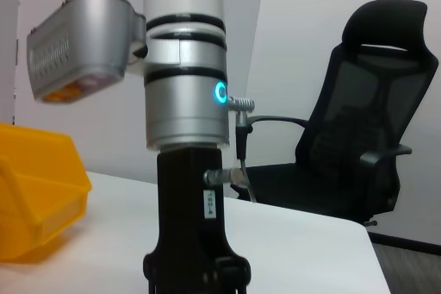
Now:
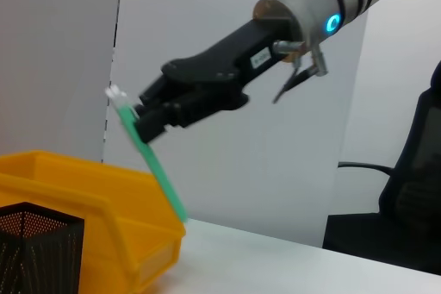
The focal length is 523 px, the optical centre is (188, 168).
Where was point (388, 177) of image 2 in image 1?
[303, 129]
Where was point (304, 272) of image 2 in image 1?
hidden
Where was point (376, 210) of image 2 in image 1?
[293, 161]
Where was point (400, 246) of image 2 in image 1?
[312, 192]
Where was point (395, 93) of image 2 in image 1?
[310, 48]
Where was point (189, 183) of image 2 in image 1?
[101, 140]
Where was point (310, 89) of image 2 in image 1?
hidden
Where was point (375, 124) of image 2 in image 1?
[293, 78]
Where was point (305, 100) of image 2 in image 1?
hidden
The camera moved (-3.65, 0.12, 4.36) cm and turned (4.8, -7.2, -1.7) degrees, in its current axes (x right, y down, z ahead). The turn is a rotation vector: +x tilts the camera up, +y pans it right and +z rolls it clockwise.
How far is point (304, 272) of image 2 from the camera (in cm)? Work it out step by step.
Same point in image 1: hidden, so can't triangulate
Depth by eye ≈ 71.3 cm
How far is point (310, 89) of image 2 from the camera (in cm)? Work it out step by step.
Same point in image 1: hidden, so can't triangulate
Depth by eye ≈ 83.8 cm
